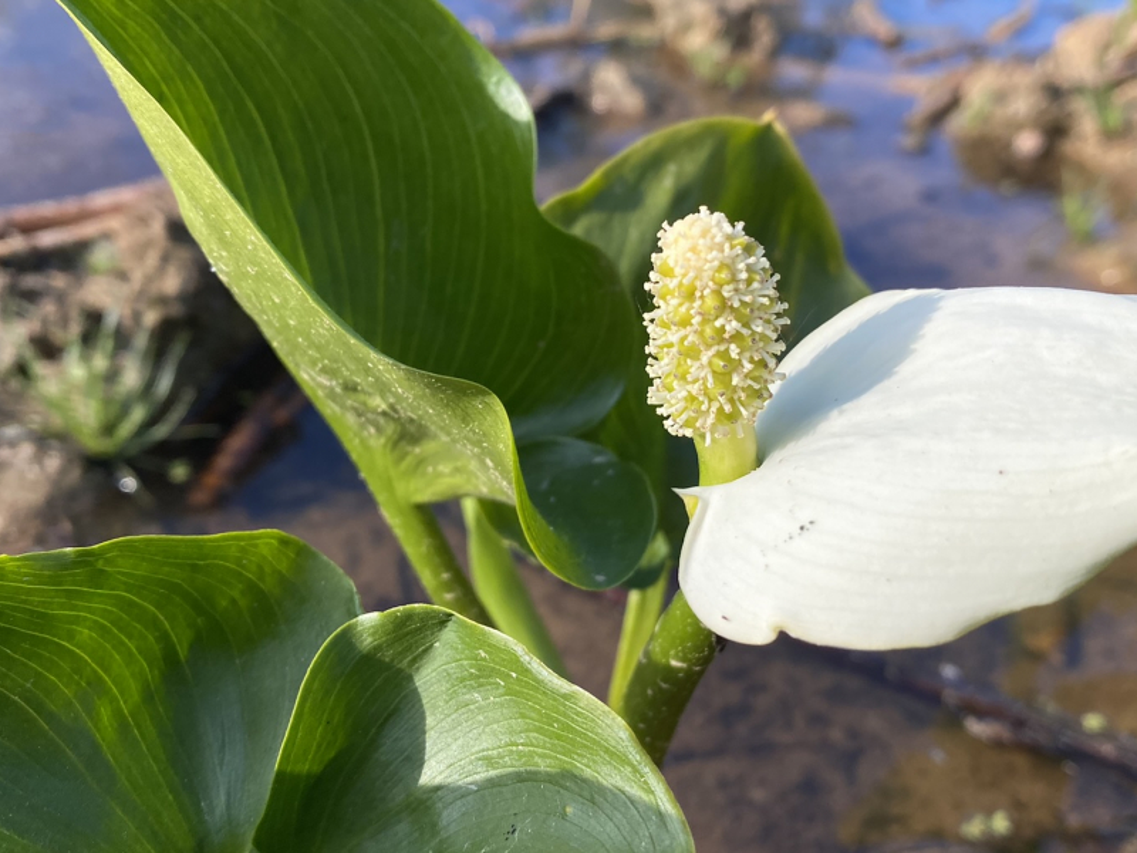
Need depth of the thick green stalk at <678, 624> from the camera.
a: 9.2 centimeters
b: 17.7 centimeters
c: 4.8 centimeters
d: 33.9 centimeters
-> a
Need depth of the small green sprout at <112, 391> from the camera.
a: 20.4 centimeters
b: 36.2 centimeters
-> a
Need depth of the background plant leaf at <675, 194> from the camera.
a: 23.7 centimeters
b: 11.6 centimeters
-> b
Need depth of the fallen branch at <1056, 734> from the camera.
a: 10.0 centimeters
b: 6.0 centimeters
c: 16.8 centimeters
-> c
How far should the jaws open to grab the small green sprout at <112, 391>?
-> 2.9 centimeters
